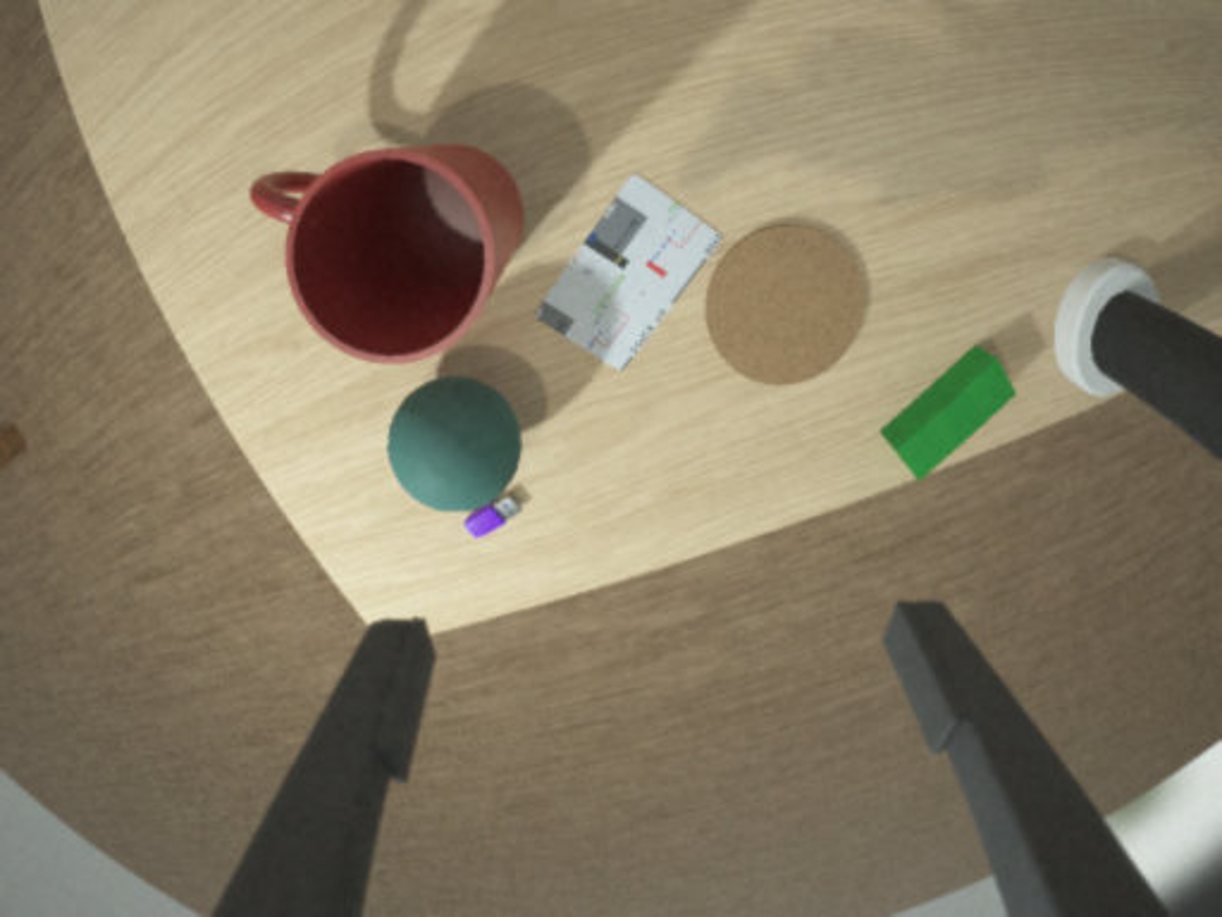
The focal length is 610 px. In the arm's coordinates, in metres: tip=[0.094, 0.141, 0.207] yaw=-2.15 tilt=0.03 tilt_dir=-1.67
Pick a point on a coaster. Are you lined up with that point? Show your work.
Coaster: pixel (784, 304)
Going straight down, the gripper lands at: (610, 287)
Error right in the image ≈ 0.088 m
Error up in the image ≈ -0.008 m
Image right, in the arm's axes = (cos(yaw), sin(yaw)) = (cos(-2.15), sin(-2.15)) = (-0.547, -0.837)
Image up, in the arm's axes = (-sin(yaw), cos(yaw)) = (0.837, -0.547)
Move = error right × image right + error up × image up = 0.088 × (-0.547, -0.837) + (-0.008) × (0.837, -0.547) = (-0.055, -0.069) m
Goal = tip + move = (0.094, 0.141) + (-0.055, -0.069) = (0.039, 0.072) m
Distance to move = √((-0.055)² + (-0.069)²) = 0.088 m
Lined up (within 0.02 m)? 0.088 ≥ 0.02, so no
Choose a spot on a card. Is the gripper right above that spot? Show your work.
Card: pixel (628, 273)
Going straight down, the gripper lands at: (610, 287)
Error right in the image ≈ 0.009 m
Error up in the image ≈ 0.007 m
Image right, in the arm's axes = (cos(yaw), sin(yaw)) = (cos(-2.15), sin(-2.15)) = (-0.547, -0.837)
Image up, in the arm's axes = (-sin(yaw), cos(yaw)) = (0.837, -0.547)
Move = error right × image right + error up × image up = 0.009 × (-0.547, -0.837) + 0.007 × (0.837, -0.547) = (0.001, -0.011) m
Goal = tip + move = (0.094, 0.141) + (0.001, -0.011) = (0.095, 0.130) m
Distance to move = √(0.001² + (-0.011)²) = 0.011 m
Lined up (within 0.02 m)? 0.011 < 0.02, so yes
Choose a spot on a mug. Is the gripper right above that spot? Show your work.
Mug: pixel (395, 247)
Going straight down, the gripper lands at: (610, 287)
Error right in the image ≈ -0.103 m
Error up in the image ≈ 0.027 m
Image right, in the arm's axes = (cos(yaw), sin(yaw)) = (cos(-2.15), sin(-2.15)) = (-0.547, -0.837)
Image up, in the arm's axes = (-sin(yaw), cos(yaw)) = (0.837, -0.547)
Move = error right × image right + error up × image up = -0.103 × (-0.547, -0.837) + 0.027 × (0.837, -0.547) = (0.079, 0.071) m
Goal = tip + move = (0.094, 0.141) + (0.079, 0.071) = (0.173, 0.212) m
Distance to move = √(0.079² + 0.071²) = 0.106 m
Lined up (within 0.02 m)? 0.106 ≥ 0.02, so no
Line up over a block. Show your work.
Block: pixel (948, 411)
Going straight down, the gripper lands at: (610, 287)
Error right in the image ≈ 0.187 m
Error up in the image ≈ -0.059 m
Image right, in the arm's axes = (cos(yaw), sin(yaw)) = (cos(-2.15), sin(-2.15)) = (-0.547, -0.837)
Image up, in the arm's axes = (-sin(yaw), cos(yaw)) = (0.837, -0.547)
Move = error right × image right + error up × image up = 0.187 × (-0.547, -0.837) + (-0.059) × (0.837, -0.547) = (-0.152, -0.124) m
Goal = tip + move = (0.094, 0.141) + (-0.152, -0.124) = (-0.058, 0.017) m
Distance to move = √((-0.152)² + (-0.124)²) = 0.196 m
Lined up to begin with (within 0.02 m)? 0.196 ≥ 0.02, so no
